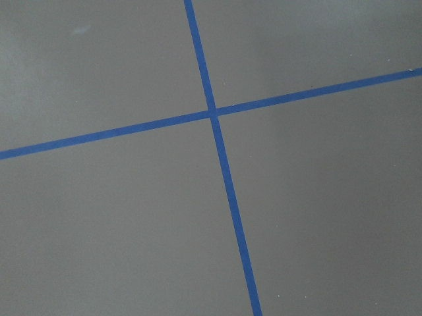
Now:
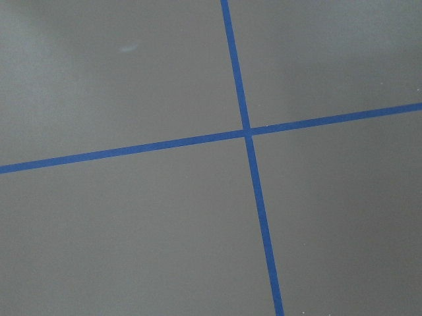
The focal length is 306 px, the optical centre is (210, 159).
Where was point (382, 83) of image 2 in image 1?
[351, 55]
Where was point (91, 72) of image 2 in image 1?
[42, 56]
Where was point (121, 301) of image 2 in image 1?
[86, 298]
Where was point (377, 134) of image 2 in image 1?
[348, 108]
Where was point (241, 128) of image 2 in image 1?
[206, 108]
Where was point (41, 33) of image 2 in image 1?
out of view
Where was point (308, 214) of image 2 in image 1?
[279, 195]
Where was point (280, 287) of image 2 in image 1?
[254, 273]
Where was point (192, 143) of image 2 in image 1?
[155, 128]
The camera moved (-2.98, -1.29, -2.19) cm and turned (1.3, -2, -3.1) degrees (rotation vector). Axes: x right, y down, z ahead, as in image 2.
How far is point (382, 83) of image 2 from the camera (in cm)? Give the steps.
Same point in image 1: (351, 55)
Lens distortion: small
With the camera's turn undone = (351, 55) rotated by (-1.3, 2, 3.1) degrees = (368, 69)
Parallax in x = 368 - 382 = -14 px
Pixels from centre = 368 - 210 = 158 px
Depth = (focal length * move right - pixels from centre * move ahead) / parallax = (306 * (-2.98) - 158 * (-2.19)) / (-14) = (-911.88 - (-346.02)) / (-14) = -565.86 / (-14) = 40.4 cm
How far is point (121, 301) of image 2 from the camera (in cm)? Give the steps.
Same point in image 1: (86, 298)
Lens distortion: small
With the camera's turn undone = (86, 298) rotated by (-1.3, 2, 3.1) degrees = (90, 298)
Parallax in x = 90 - 121 = -31 px
Pixels from centre = 90 - 210 = -120 px
Depth = (focal length * move right - pixels from centre * move ahead) / parallax = (306 * (-2.98) - (-120) * (-2.19)) / (-31) = (-911.88 - 262.8) / (-31) = -1174.68 / (-31) = 37.9 cm
